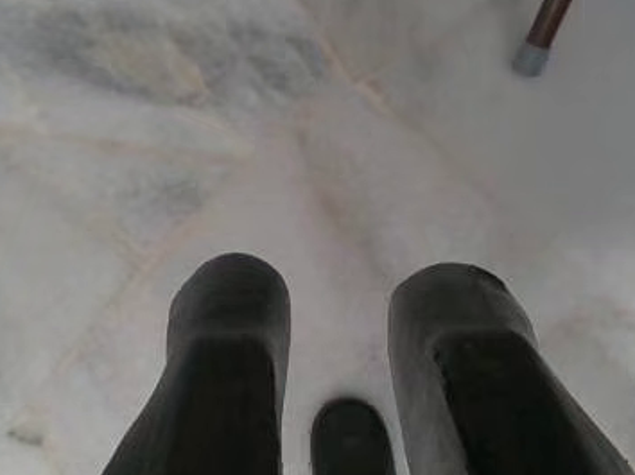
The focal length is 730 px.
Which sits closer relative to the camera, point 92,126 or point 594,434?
point 594,434

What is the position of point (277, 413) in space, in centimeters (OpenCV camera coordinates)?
(-0.5, 2.0, 8.3)

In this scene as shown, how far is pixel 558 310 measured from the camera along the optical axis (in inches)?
24.63

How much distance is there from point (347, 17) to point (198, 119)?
15.5 cm

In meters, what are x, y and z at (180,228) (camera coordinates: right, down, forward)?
(-0.118, -0.007, 0.622)

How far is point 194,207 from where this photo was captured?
24.53 inches

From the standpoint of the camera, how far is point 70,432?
0.613m

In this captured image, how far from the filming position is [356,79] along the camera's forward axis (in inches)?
24.87

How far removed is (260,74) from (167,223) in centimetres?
15.1

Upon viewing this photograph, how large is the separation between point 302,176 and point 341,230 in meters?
0.057

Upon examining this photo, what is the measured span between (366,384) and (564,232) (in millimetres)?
212

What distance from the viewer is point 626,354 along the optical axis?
626 mm

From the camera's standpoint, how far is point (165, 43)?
2.068ft

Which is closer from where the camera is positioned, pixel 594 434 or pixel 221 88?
pixel 594 434

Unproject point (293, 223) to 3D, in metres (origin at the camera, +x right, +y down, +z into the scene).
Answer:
(-0.021, -0.012, 0.624)

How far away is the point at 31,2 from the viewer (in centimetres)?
63.1

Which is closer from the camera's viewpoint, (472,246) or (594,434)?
(594,434)

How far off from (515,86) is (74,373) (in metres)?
0.450

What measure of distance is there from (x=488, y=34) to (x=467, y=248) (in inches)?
7.23

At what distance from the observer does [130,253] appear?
24.42 inches

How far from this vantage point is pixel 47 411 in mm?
614
